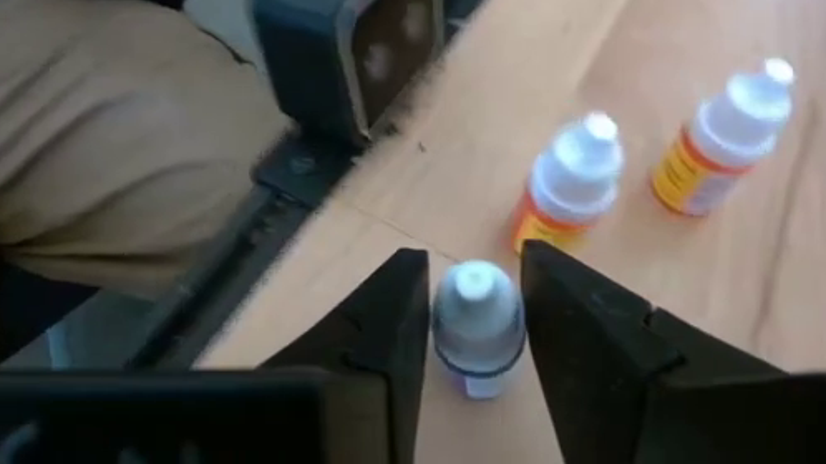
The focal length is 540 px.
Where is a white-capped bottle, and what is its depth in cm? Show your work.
Position in the image: (571, 193)
Edges: (531, 172), (613, 201)
Span in pixels = sqrt((613 - 531)**2 + (201 - 172)**2) = 87 px
Physical span ~ 1.9 cm
Depth = focal length * physical span / span in pixels = 540 * 1.9 / 87 = 11.8 cm
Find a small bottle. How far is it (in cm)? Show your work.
Position in the image: (728, 138)
Edges: (662, 202), (793, 71)
Span in pixels = sqrt((793 - 662)**2 + (202 - 71)**2) = 185 px
Physical span ~ 4.6 cm
Depth = focal length * physical span / span in pixels = 540 * 4.6 / 185 = 13.4 cm
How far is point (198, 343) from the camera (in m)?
0.125
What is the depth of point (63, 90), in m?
0.390
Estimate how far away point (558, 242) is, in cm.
12.7
